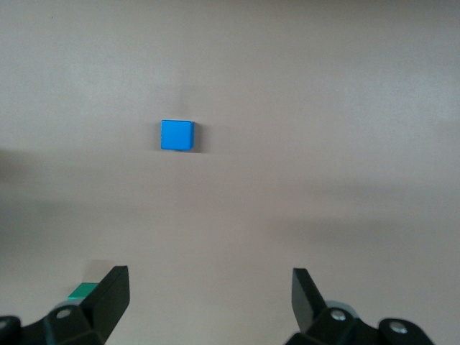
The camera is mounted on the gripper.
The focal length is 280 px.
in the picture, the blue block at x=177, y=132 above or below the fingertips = above
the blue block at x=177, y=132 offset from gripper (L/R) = 0.075 meters left
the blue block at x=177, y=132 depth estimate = 0.459 meters
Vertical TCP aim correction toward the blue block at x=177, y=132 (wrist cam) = up
